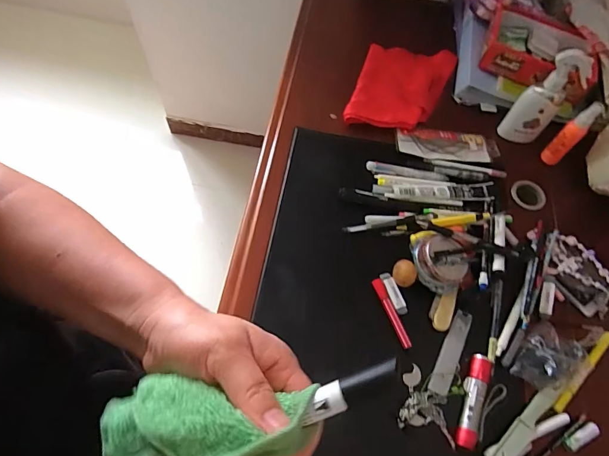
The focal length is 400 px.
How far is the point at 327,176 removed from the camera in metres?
0.644

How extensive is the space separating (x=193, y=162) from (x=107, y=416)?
1.433 meters

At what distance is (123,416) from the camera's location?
8.94 inches

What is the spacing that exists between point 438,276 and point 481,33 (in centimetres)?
54.6

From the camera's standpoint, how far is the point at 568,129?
617 mm

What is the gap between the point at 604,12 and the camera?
710 millimetres

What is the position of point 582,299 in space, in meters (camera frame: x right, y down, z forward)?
(0.410, 0.105, 0.557)

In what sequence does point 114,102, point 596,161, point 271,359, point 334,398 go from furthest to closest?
1. point 114,102
2. point 596,161
3. point 271,359
4. point 334,398

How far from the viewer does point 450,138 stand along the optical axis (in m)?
0.688

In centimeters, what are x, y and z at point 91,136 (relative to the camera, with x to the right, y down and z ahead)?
(-97.3, -41.8, 190.7)

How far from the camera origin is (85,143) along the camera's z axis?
190.3 centimetres

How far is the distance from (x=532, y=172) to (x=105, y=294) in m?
0.711

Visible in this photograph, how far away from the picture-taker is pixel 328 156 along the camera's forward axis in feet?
2.193

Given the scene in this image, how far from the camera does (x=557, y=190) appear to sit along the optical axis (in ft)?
2.248

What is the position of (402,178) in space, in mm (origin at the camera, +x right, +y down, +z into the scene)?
(162, -81, 643)

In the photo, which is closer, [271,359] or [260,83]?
[271,359]

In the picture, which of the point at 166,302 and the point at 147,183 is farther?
the point at 147,183

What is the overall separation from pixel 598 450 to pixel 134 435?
54.8cm

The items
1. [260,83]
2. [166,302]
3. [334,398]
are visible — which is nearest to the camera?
[334,398]

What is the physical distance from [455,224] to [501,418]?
0.268 m

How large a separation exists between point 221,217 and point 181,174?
0.894 ft

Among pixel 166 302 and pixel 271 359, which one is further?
pixel 166 302

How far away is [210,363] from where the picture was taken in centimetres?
22.0
